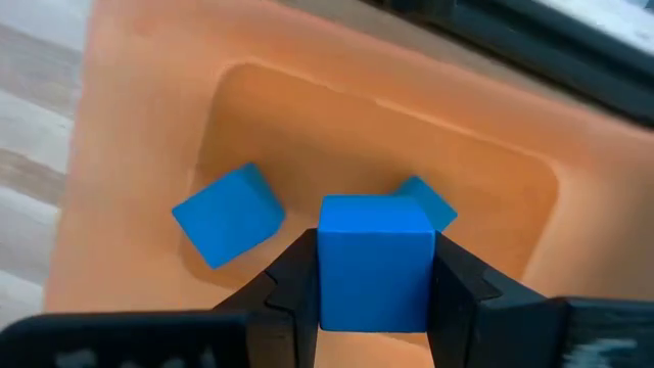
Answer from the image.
What's the distance from my viewpoint to the blue cube?
Answer:
84 mm.
How far is the blue cube at [374, 262] to the orange tray at [142, 153]?
Answer:
131 mm.
Measured side to side, is the blue cube larger than 46 mm?
Answer:
No.
